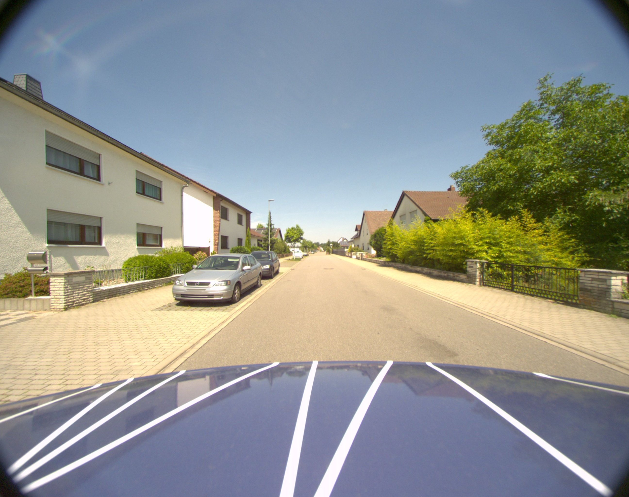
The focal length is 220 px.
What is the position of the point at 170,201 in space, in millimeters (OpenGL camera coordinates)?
(-9339, 3162, -14227)

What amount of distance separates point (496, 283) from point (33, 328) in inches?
562

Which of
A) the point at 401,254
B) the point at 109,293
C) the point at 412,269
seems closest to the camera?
the point at 109,293

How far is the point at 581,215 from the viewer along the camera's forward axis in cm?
1097

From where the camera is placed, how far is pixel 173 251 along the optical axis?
1218 centimetres

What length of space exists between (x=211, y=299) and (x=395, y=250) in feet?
47.1

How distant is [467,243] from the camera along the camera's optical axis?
29.9ft

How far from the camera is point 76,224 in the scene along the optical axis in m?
8.81

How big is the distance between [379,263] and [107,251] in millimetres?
19905

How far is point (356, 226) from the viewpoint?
169 feet

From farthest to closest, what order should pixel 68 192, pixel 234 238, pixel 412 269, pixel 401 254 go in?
1. pixel 234 238
2. pixel 401 254
3. pixel 412 269
4. pixel 68 192

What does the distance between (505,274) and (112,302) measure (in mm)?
14194

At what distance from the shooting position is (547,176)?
36.8 ft

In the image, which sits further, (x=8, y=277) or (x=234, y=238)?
(x=234, y=238)

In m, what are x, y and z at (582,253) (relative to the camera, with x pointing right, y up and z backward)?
(12.00, -0.14, -9.95)

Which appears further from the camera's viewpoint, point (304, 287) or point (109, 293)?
point (304, 287)

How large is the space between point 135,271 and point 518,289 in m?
14.5

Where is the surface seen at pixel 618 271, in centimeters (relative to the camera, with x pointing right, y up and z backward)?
(1279, -86, -933)

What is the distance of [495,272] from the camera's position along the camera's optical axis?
28.2 feet

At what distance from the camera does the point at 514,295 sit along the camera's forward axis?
7.14 metres

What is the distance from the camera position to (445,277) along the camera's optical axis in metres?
10.7

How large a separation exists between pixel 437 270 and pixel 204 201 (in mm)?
19119

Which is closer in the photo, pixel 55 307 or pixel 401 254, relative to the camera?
pixel 55 307
